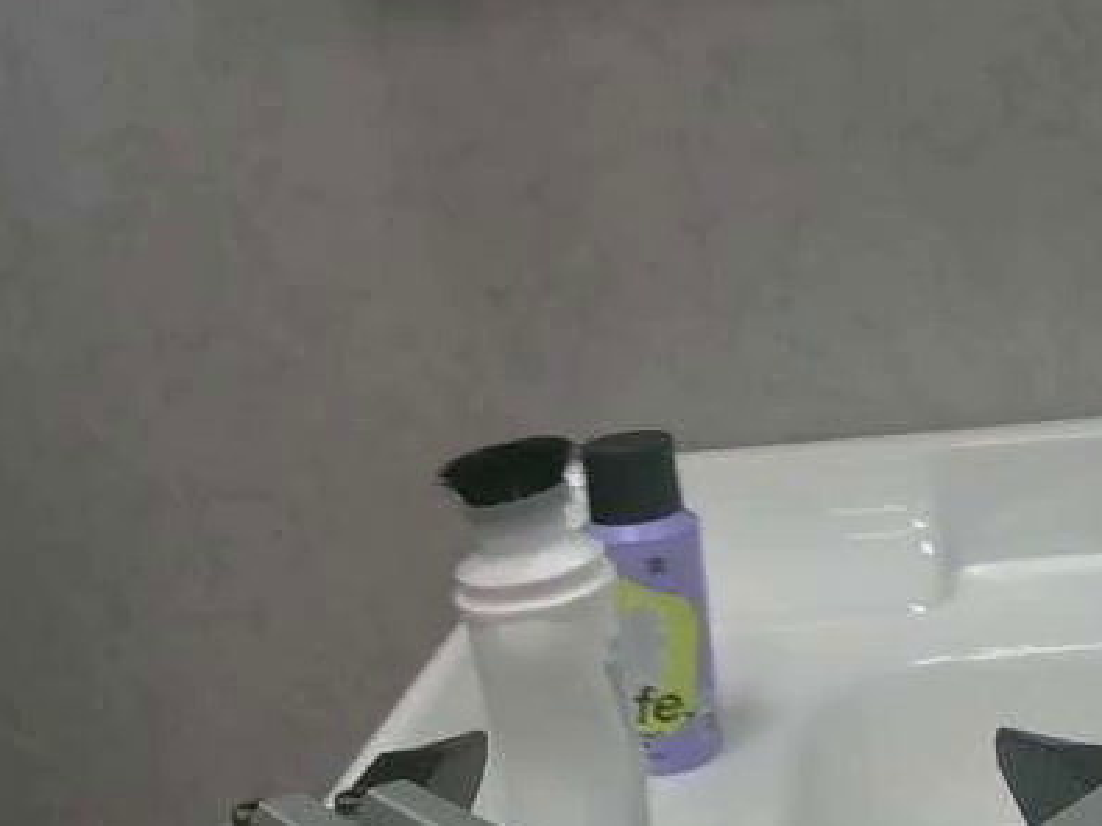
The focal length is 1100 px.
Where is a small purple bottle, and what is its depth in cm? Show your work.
Position in the image: (643, 526)
Edges: (626, 434), (691, 768)
Span in the image = sqrt((691 - 626)^2 + (768 - 434)^2) = 340 px
Physical span ≈ 12.2 cm
Distance from the camera = focal length * physical span / span in the image = 1100 * 12.2 / 340 = 39.5 cm
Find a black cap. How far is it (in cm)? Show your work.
Position in the image: (631, 470)
Edges: (626, 434), (637, 520)
Span in the image = sqrt((637 - 626)^2 + (520 - 434)^2) = 87 px
Physical span ≈ 3.0 cm
Distance from the camera = focal length * physical span / span in the image = 1100 * 3.0 / 87 = 37.9 cm
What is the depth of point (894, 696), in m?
0.452
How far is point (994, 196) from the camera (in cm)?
51.6
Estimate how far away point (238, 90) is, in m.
0.532
